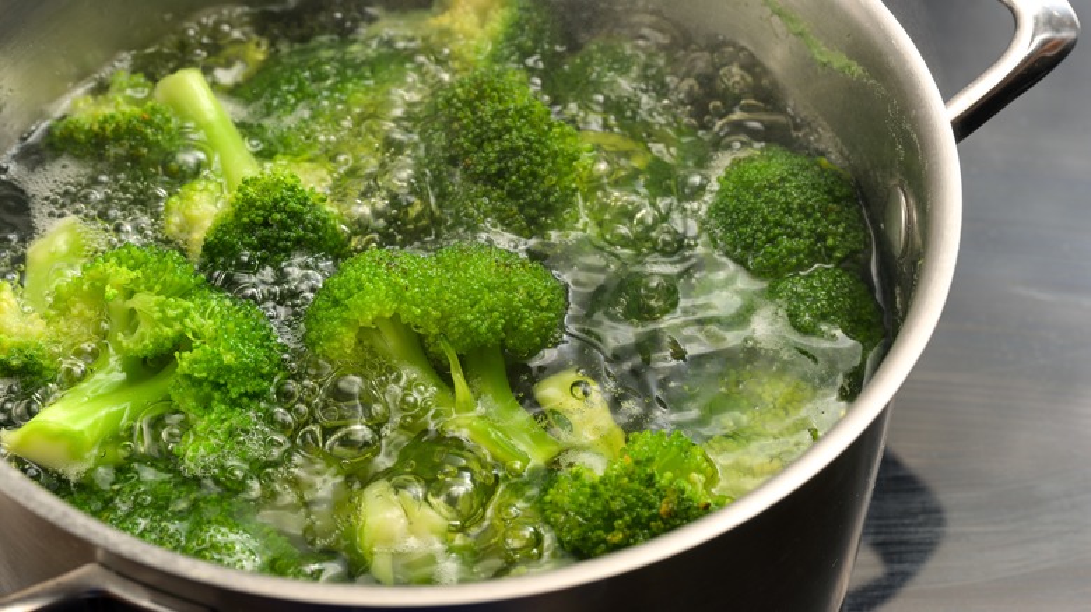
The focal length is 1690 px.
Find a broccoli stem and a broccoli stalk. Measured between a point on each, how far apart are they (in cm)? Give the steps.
Broccoli stem: at (504, 411), depth ~ 36.9 cm
Broccoli stalk: at (451, 330), depth ~ 36.8 cm
Gap across the image ~ 2.1 cm
Depth gap = 36.9 - 36.8 = 0.1 cm
Straight-line distance = sqrt(gap across the image**2 + depth gap**2) = sqrt(2.1**2 + 0.1**2) = 2.1 cm
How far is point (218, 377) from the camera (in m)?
0.36
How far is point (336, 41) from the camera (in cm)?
46.1
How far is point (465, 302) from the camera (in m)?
0.37
